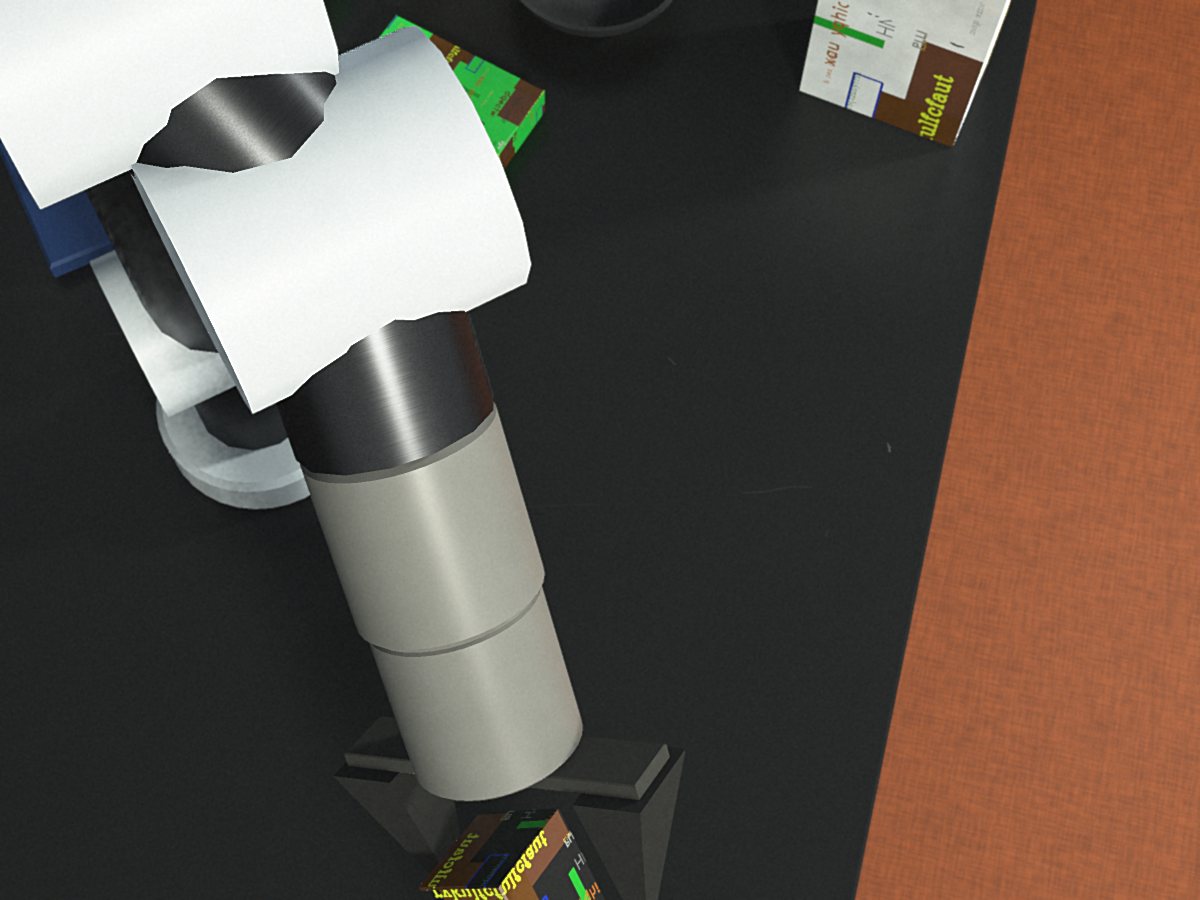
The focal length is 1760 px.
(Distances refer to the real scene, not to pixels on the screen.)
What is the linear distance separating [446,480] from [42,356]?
580 mm

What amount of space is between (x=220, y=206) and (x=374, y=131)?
4.8cm

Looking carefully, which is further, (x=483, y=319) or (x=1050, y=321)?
(x=1050, y=321)

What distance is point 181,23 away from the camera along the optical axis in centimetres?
46.1

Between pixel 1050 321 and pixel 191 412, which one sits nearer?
pixel 191 412

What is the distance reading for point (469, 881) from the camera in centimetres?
61.6

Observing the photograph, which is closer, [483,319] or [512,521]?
[512,521]

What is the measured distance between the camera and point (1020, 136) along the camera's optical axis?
199.9cm

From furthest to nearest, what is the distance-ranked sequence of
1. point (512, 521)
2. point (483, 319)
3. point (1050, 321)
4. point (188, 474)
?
1. point (1050, 321)
2. point (483, 319)
3. point (188, 474)
4. point (512, 521)

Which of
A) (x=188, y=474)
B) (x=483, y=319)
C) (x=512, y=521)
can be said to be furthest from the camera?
(x=483, y=319)

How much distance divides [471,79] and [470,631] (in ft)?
1.98

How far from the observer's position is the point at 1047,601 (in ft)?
5.87

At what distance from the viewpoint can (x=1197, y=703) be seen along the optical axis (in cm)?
175.2

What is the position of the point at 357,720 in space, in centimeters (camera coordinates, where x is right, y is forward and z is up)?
(-13.2, 95.5, -14.7)

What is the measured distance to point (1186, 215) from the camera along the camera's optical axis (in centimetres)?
196.3

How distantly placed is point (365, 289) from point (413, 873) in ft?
1.66

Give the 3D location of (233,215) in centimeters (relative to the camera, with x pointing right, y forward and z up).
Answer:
(-10.0, 48.0, 6.4)

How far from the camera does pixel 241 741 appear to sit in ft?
3.12

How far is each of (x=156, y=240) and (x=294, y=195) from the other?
165 mm

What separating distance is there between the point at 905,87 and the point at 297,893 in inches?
23.03

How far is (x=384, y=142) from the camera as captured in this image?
1.605 ft

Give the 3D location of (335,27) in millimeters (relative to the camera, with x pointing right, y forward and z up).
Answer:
(-169, 1124, 271)

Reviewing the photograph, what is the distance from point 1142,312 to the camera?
1.92 m
